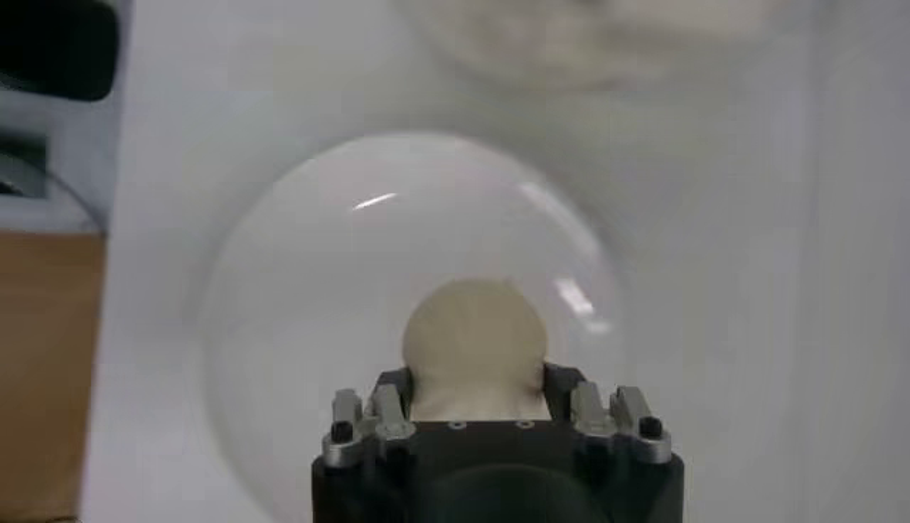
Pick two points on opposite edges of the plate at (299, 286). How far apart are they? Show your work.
Physical size ≈ 29.6 cm
Opposite edges: (207, 385), (581, 219)
Size in the image = sqrt((581 - 207)^2 + (385 - 219)^2) = 409 px
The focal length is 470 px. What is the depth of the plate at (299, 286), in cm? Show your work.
Distance = focal length * physical size / size in the image = 470 * 29.6 / 409 = 34.0 cm
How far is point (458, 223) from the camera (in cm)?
36.6
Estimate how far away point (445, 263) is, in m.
0.367
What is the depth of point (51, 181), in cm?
78.3
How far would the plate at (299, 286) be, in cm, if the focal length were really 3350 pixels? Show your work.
Distance = focal length * physical size / size in the image = 3350 * 29.6 / 409 = 242.4 cm
